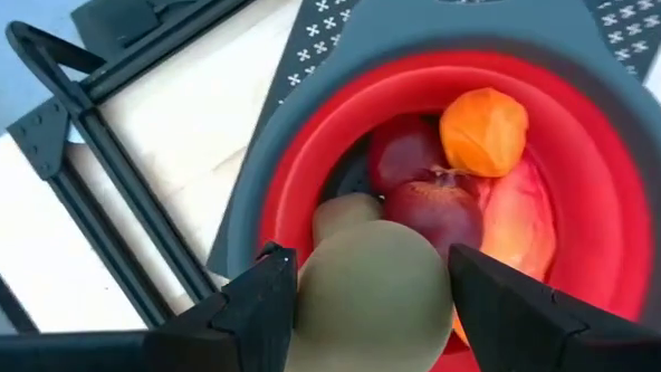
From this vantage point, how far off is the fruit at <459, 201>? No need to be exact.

Approximately 16 centimeters

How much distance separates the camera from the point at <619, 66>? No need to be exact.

Approximately 14 centimeters

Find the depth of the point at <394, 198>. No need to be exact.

Approximately 17 centimeters

